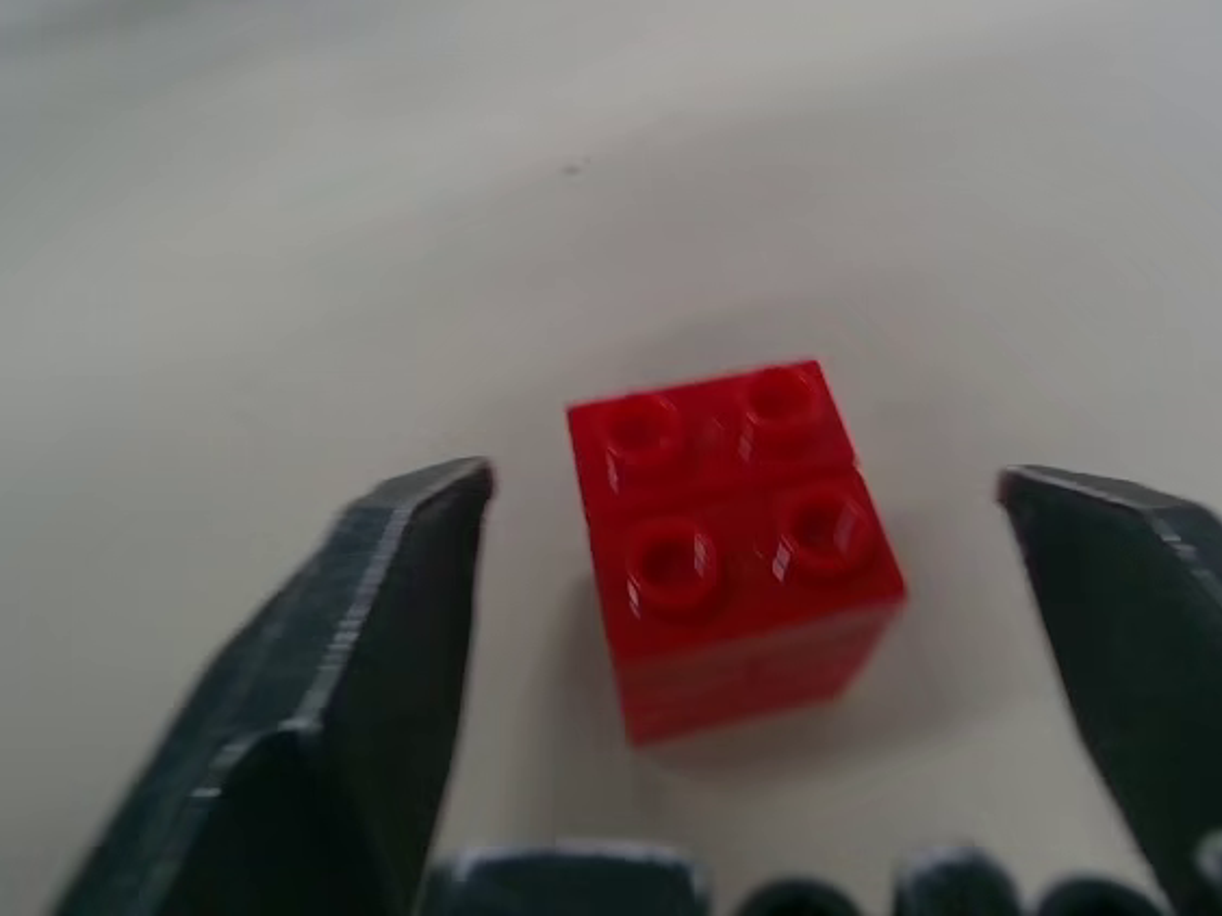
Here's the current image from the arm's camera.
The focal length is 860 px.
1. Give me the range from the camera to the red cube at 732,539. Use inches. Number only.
3.8
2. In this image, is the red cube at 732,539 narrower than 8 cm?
yes
